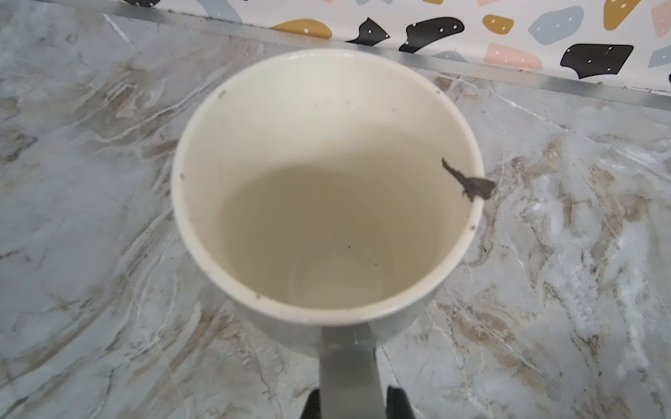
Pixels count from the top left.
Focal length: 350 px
Point (198, 223) closer than point (644, 379)? Return a boolean. true
how far between point (198, 223) and point (258, 77)
Use centimeters. No need to be exact. Write numbers in words. five centimetres
What depth would a depth sensor at the camera report for point (670, 0) (centimeters)? No need to be exact. Write numbers in words. twenty-five centimetres
Looking at this photo, what's the depth of point (617, 369) (centimeters)? No need to be exact. Write numbers in words. twenty centimetres
Roughly how far is point (617, 369) from point (82, 331) in the actual scene (centimeters)? No need to be exact. Write numbers in words. thirty-one centimetres
the depth at point (258, 77) (centimeters)? No need to be exact. Write numbers in words. eleven centimetres
What's the range from the camera to point (44, 395) (centimeters)? No need to be exact. Write numbers in words. nineteen centimetres
